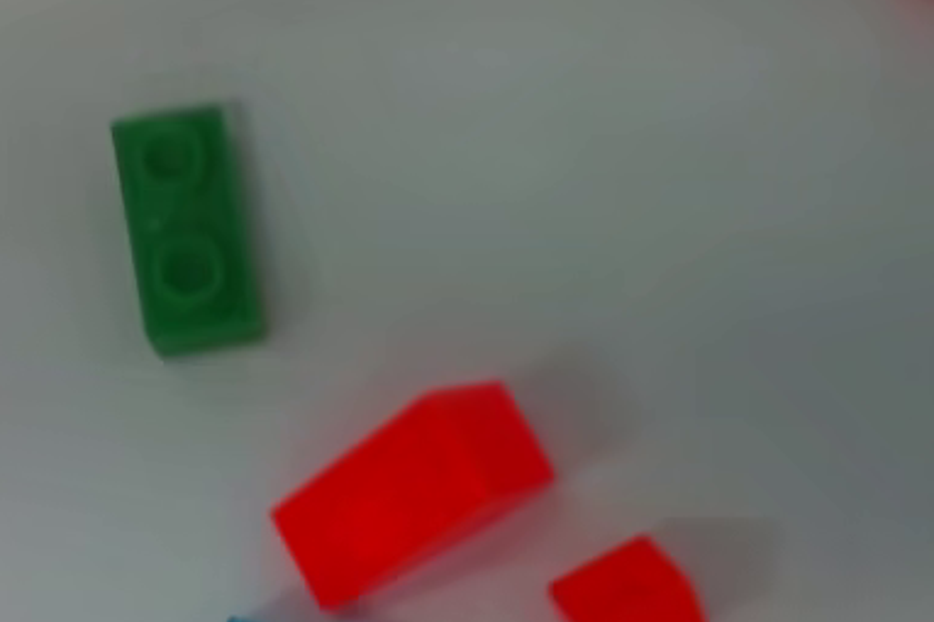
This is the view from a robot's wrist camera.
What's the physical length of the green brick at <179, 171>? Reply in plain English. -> About 3 cm, I think.
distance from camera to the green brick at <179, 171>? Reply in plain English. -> Roughly 21 cm from the viewpoint.
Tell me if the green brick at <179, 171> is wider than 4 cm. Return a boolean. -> false
